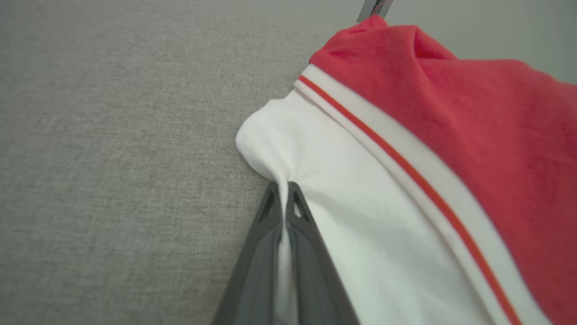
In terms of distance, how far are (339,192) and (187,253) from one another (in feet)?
0.226

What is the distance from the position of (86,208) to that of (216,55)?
0.122 meters

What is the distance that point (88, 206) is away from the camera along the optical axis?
0.084 m

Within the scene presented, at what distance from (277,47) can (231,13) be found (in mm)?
71

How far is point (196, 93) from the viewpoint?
0.421ft

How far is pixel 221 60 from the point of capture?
0.151 metres

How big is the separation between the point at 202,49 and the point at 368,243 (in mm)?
165

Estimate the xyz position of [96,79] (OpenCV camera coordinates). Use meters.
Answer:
(-0.111, -0.053, 0.121)

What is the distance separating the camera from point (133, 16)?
0.169 metres

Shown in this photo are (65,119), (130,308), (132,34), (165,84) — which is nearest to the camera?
(130,308)

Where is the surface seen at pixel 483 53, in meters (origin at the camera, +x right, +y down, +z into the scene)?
(0.567, -0.351, 0.623)

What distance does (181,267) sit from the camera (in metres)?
0.080

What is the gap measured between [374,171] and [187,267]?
94mm

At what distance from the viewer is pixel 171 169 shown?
0.099 m

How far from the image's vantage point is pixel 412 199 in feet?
0.341

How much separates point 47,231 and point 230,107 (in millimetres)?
96

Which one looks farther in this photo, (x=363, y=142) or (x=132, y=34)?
(x=132, y=34)

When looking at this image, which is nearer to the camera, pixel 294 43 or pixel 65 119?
pixel 65 119

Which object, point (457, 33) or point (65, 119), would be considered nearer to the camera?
point (65, 119)

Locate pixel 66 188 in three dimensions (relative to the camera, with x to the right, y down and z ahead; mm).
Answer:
(-92, 7, 86)

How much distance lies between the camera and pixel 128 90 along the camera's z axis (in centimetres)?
12.0

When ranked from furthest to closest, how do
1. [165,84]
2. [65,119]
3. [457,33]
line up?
[457,33], [165,84], [65,119]

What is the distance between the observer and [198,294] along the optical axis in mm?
76
